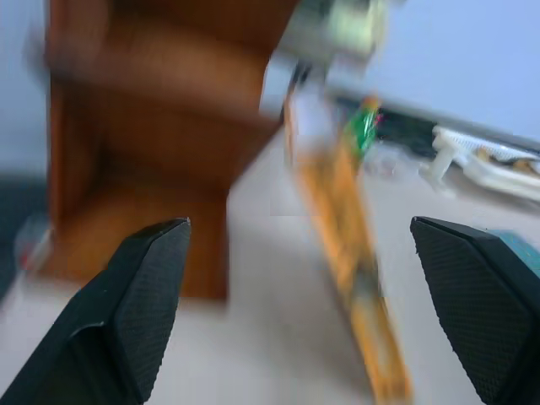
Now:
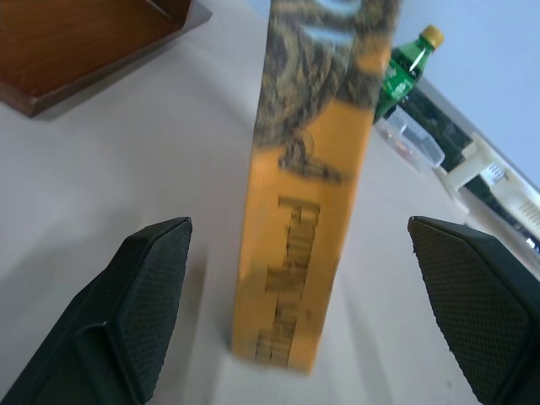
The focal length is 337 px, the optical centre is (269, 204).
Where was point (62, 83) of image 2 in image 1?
[215, 279]
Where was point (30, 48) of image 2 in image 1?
[195, 269]
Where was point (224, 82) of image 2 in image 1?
[262, 215]
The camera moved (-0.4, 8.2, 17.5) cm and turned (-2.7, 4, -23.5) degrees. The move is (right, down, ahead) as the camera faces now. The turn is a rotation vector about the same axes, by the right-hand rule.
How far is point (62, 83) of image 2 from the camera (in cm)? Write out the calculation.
Match in image 1: (215, 279)
Lens distortion: small
Corrected for the turn = (215, 279) rotated by (2.7, -4, 23.5) degrees = (169, 231)
Disparity in y = 231 - 83 = 148 px
Pixels from centre = 231 - 204 = 27 px
Depth = (focal length * move down - pixels from centre * move ahead) / disparity = (337 * 8.2 - 27 * 17.5) / 148 = (2763.4 - 472.5) / 148 = 2290.9 / 148 = 15.5 cm
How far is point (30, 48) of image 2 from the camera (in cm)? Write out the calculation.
Match in image 1: (195, 269)
Lens distortion: small
Corrected for the turn = (195, 269) rotated by (2.7, -4, 23.5) degrees = (154, 214)
Disparity in y = 214 - 48 = 166 px
Pixels from centre = 214 - 204 = 10 px
Depth = (focal length * move down - pixels from centre * move ahead) / disparity = (337 * 8.2 - 10 * 17.5) / 166 = (2763.4 - 175) / 166 = 2588.4 / 166 = 15.6 cm
